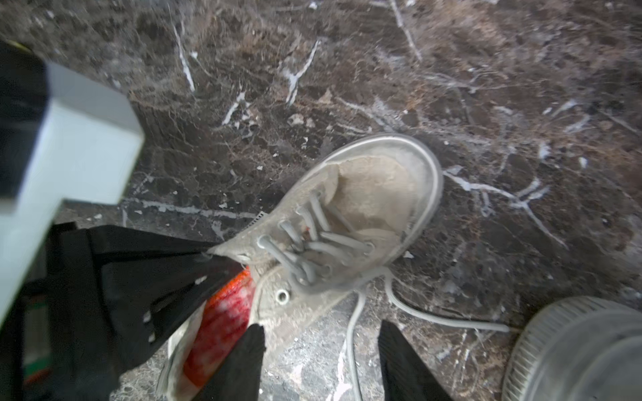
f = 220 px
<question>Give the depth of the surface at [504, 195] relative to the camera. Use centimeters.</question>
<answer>19.7</answer>
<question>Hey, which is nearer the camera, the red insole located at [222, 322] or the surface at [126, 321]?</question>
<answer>surface at [126, 321]</answer>
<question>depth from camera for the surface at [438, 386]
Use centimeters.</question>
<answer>6.2</answer>
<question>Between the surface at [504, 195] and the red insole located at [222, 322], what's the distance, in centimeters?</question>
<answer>24.6</answer>
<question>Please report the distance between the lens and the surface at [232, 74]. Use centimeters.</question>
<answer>24.6</answer>
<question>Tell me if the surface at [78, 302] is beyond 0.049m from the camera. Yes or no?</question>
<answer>Yes.</answer>
